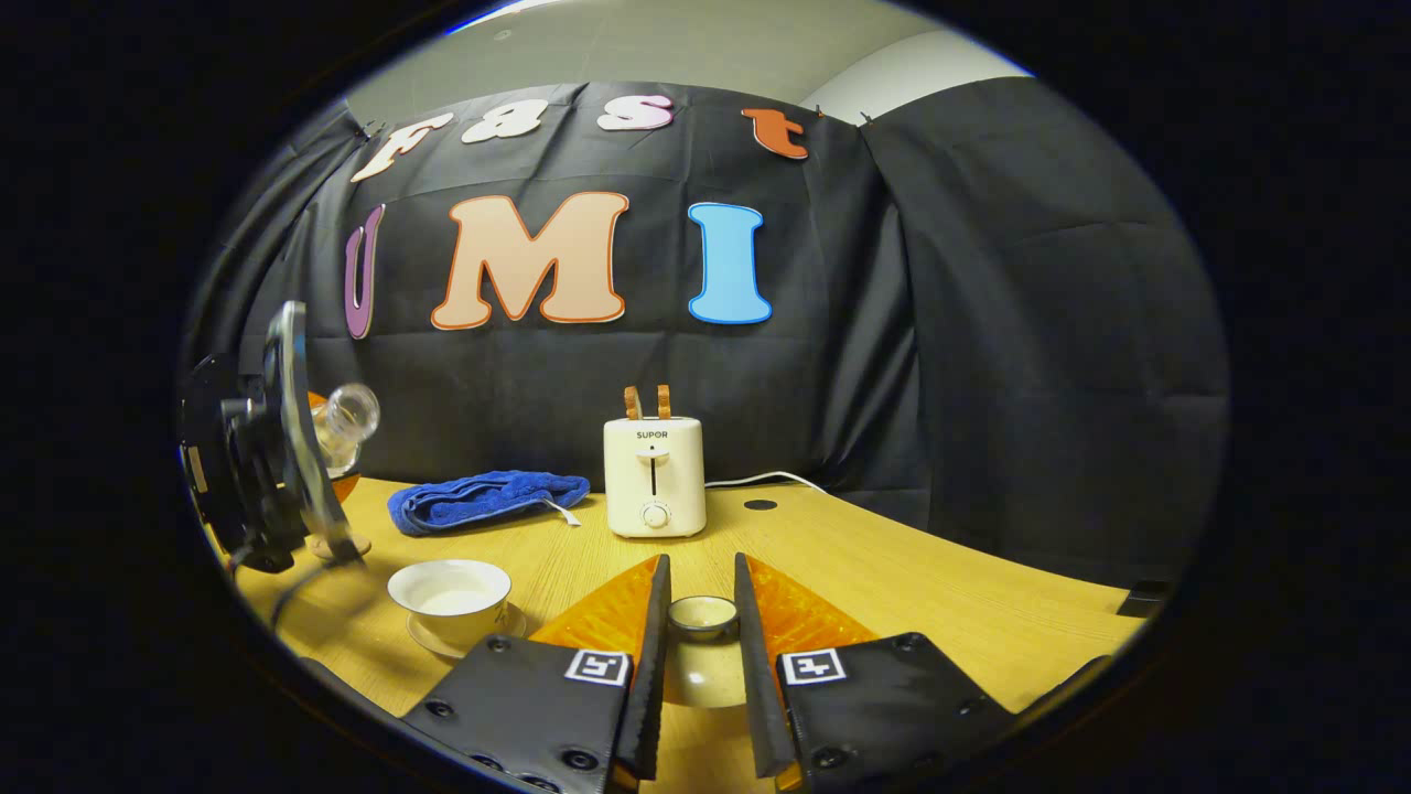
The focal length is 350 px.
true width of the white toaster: 127 mm
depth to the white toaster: 431 mm
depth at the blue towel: 364 mm
